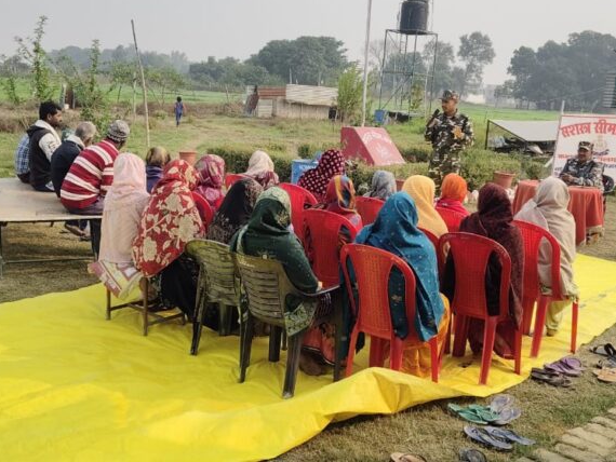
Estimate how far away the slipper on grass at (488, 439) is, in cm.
319.2
